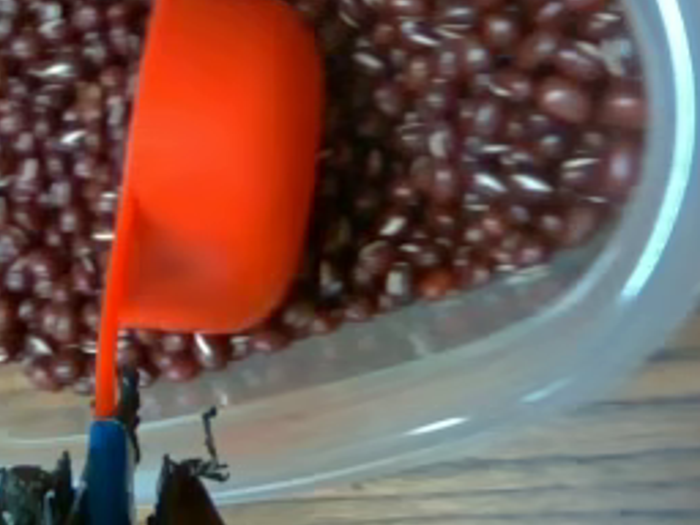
Question: By how much does the camera's distance to point 690,477 exceed its distance to point 348,425? Tell me briefly.
Answer: Depth difference is 53 millimeters.

Question: Tell me how far into the scene point 622,460 sits, measured from the camera. Tell me briefly.
Answer: Roughly 181 millimeters from the viewpoint.

Question: How far is point 244,343 from point 348,425? Tell me briefly.
Answer: I get 51 millimeters.

